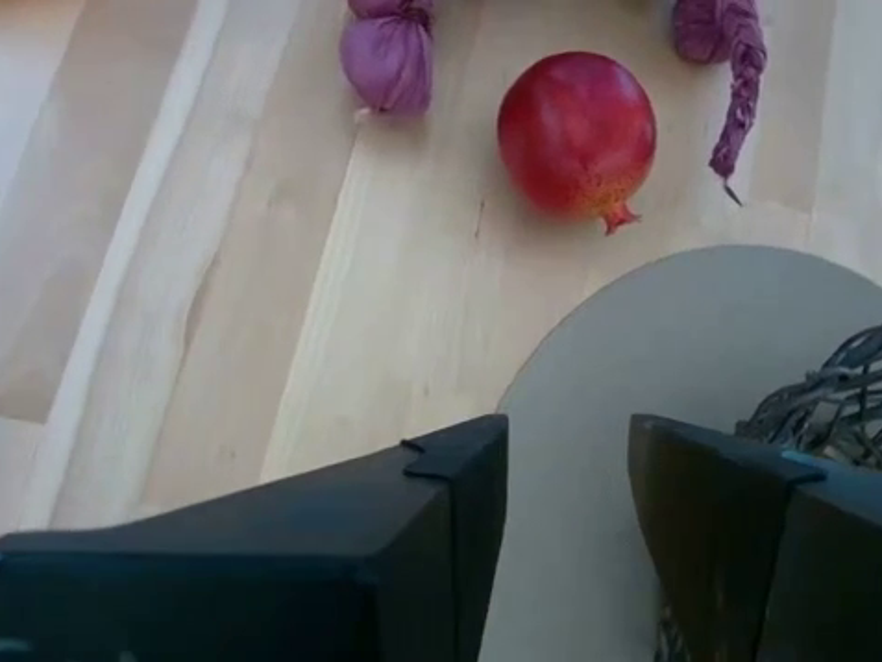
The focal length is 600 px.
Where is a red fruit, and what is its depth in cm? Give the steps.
Pixel: (575, 126)
Opposite edges: (555, 213), (597, 56)
Span in pixels = √((597 - 555)² + (213 - 56)²) = 163 px
Physical span ≈ 7.5 cm
Distance = focal length · physical span / span in pixels = 600 · 7.5 / 163 = 27.6 cm
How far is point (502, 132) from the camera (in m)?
0.294
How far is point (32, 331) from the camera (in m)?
0.268
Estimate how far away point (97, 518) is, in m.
0.264
